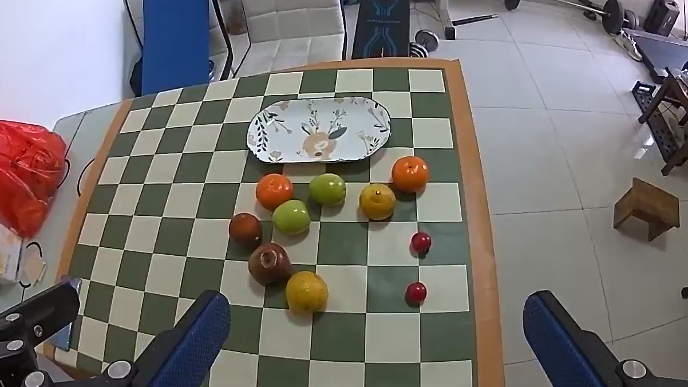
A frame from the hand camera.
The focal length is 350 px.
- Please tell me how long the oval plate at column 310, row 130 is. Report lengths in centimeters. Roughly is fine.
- 28 centimeters.
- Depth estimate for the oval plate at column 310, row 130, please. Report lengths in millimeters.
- 679 millimeters.
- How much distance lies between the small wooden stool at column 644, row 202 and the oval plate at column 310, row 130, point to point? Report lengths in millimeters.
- 1350 millimeters.
